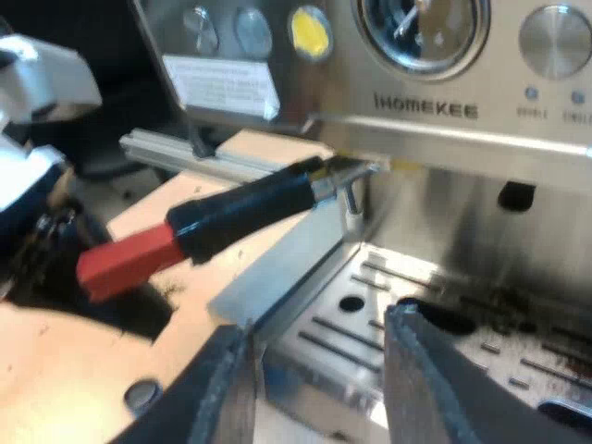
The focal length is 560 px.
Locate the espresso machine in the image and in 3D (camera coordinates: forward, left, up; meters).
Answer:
[435,111], at (0.192, -0.044, 0.041)

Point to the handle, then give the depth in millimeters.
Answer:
(245, 208), 295 millimeters

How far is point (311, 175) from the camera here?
0.305 metres

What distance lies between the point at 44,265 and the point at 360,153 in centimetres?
16.2

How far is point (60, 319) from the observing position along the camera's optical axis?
55.2 cm

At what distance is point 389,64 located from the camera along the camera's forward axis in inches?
7.48

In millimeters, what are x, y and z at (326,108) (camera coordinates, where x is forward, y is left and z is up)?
(223, -9, 49)

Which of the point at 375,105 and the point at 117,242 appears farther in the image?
the point at 117,242

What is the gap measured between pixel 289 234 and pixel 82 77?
0.818 ft

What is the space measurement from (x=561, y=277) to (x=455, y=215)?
0.241ft

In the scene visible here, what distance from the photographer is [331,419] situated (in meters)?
0.361

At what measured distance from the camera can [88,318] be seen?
29.4 cm

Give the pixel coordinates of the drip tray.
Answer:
[310,347]

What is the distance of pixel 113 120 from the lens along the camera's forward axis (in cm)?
148.3

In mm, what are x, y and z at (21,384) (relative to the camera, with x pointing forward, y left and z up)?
(494, 245, -132)

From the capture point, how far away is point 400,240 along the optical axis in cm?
42.2

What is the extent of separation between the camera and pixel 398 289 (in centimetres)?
40.2

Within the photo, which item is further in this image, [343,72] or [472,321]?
[472,321]

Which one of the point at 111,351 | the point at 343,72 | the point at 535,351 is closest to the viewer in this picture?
the point at 343,72

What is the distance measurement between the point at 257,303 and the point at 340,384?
10.6 cm
